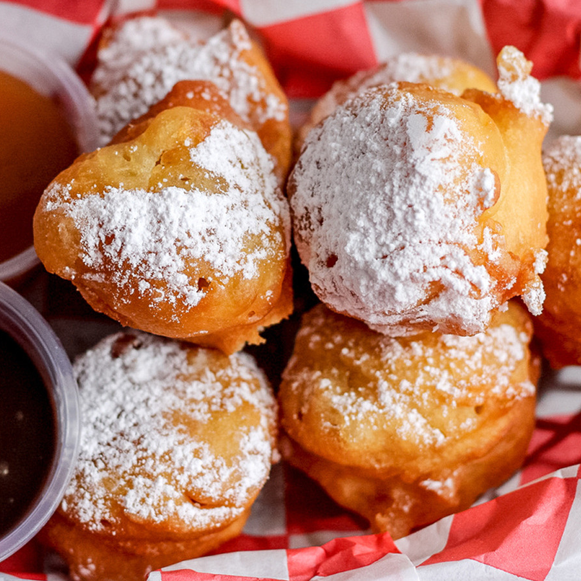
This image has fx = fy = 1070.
From where this photo was taken, how far away is the golden brown fried dough at (426, 203)?
1: 0.173 m
2: 0.290 m
1: 0.173 m
Please estimate how far point (512, 242) lies from the golden brown fried dough at (426, 203).
1: 0.054 m
2: 0.019 m
3: 0.090 m
4: 0.032 m
2: 0.019 m
what is distance of point (344, 373) to the camera
1: 0.318 m
2: 0.201 m
2: 0.201 m
How far away from the viewer does point (352, 146) sit?
1: 0.044 m
2: 0.182 m
3: 0.090 m
2: 0.182 m
